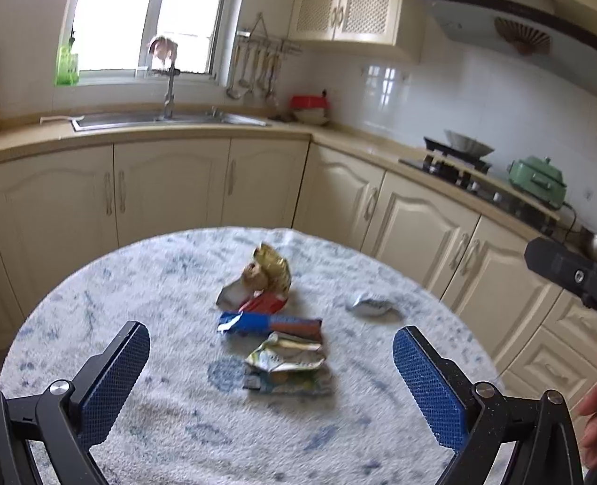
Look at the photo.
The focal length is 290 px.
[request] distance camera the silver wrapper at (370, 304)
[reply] 392 mm.
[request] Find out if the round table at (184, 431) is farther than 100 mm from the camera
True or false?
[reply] True.
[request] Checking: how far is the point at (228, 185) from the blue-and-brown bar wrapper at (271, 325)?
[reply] 925 mm.
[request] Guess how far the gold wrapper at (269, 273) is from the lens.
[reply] 361 mm.
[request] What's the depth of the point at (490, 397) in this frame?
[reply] 67 mm.
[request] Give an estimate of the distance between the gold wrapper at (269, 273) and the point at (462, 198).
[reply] 877 mm.
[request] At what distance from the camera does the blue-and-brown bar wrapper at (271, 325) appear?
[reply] 302 mm.
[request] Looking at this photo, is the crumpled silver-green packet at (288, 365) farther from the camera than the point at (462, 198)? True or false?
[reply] False.
